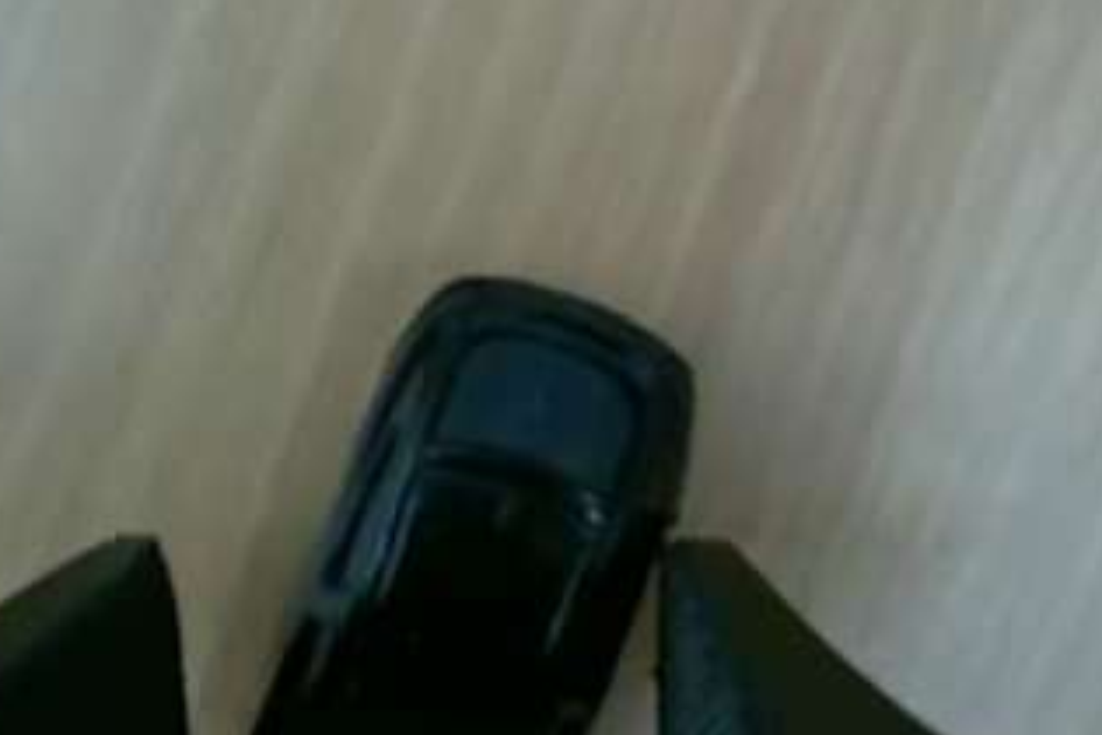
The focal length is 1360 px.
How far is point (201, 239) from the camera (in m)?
0.130
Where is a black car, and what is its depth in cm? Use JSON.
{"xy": [505, 512], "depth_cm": 11.4}
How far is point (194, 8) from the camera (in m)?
0.130
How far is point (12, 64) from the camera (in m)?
0.129
